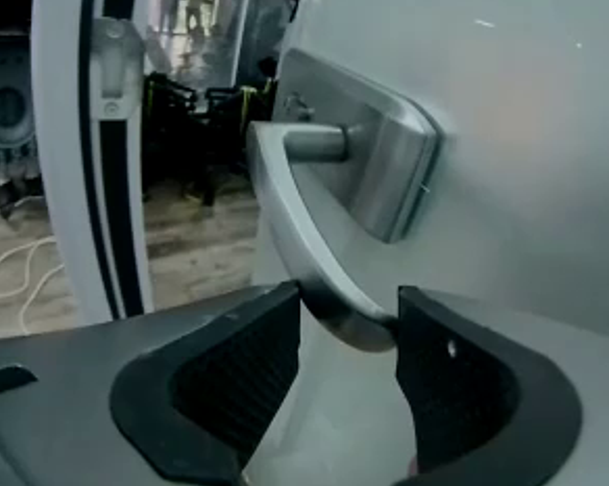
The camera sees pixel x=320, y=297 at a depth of 0.11 metres.
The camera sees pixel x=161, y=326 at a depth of 0.08 metres.
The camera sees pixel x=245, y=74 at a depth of 2.11 metres.
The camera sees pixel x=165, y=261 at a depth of 1.34 metres.
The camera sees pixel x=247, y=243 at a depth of 1.50 metres.
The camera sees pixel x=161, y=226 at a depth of 1.48 metres.
